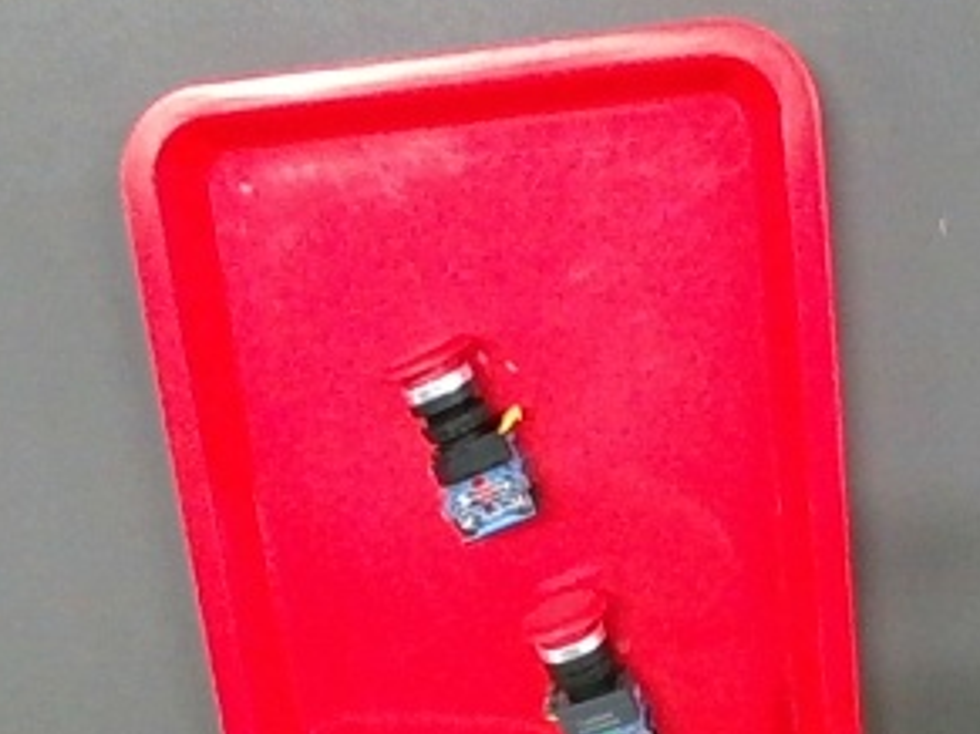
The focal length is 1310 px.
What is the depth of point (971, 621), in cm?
54.1
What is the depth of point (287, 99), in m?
0.495
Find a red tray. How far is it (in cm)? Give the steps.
Position in the image: (601, 210)
Endpoints: (184, 506), (839, 424)
Apparent span = √((839 − 184)² + (506 − 424)²) = 660 px
Physical span ≈ 26.6 cm
Depth = focal length × physical span / apparent span = 1310 × 26.6 / 660 = 52.8 cm
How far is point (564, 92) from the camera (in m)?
0.495
